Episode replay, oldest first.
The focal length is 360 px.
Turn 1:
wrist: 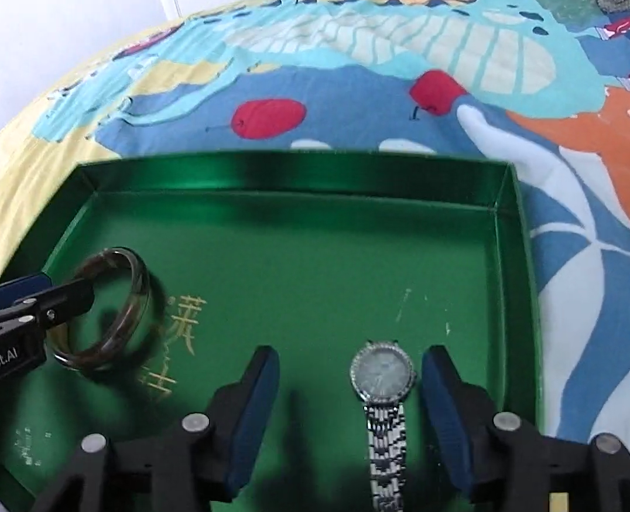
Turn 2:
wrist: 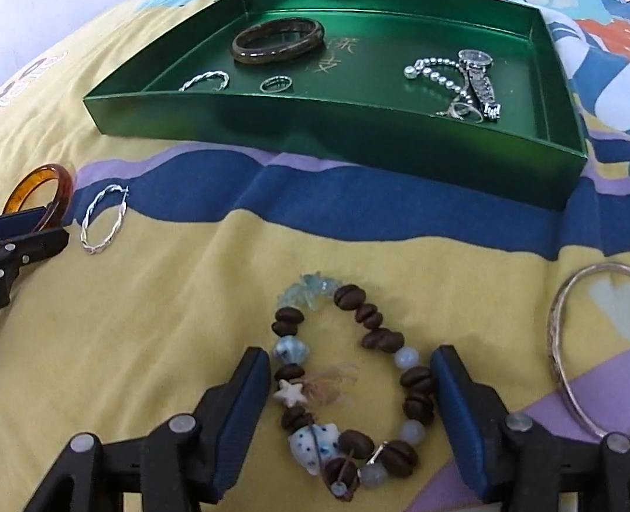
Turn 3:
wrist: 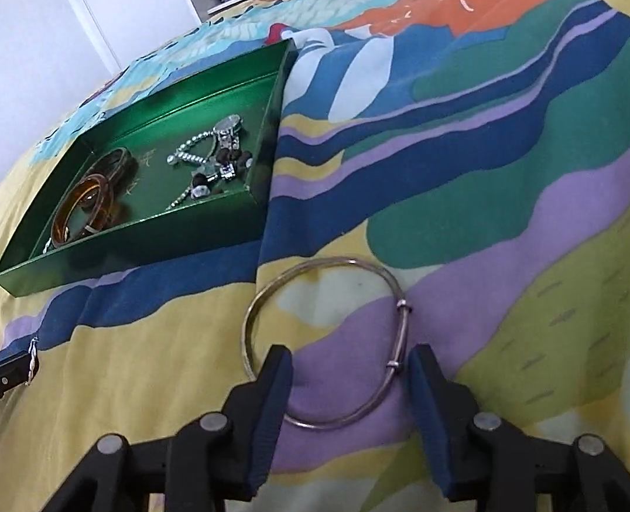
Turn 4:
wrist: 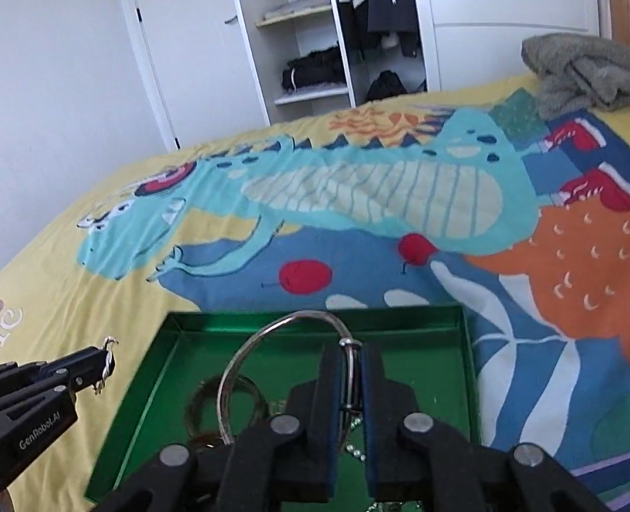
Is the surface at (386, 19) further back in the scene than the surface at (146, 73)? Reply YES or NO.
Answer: NO
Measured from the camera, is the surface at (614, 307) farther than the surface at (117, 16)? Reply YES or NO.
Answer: NO
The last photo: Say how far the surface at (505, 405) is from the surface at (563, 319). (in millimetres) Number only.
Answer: 100
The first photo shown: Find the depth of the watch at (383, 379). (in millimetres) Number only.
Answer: 123
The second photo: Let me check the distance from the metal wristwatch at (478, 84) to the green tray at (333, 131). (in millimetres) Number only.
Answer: 108
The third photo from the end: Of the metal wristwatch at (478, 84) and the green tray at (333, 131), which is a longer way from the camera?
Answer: metal wristwatch
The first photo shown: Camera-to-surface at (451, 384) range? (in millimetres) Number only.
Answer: 90
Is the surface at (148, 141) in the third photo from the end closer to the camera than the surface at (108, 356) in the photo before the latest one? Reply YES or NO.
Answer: NO
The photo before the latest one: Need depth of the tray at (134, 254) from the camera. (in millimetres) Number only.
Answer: 198
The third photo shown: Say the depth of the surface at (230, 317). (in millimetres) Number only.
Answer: 156
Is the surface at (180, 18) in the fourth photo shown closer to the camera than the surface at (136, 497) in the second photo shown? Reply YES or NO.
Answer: NO
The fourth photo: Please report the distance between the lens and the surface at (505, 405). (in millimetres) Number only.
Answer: 211
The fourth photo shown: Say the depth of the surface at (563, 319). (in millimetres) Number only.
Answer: 248
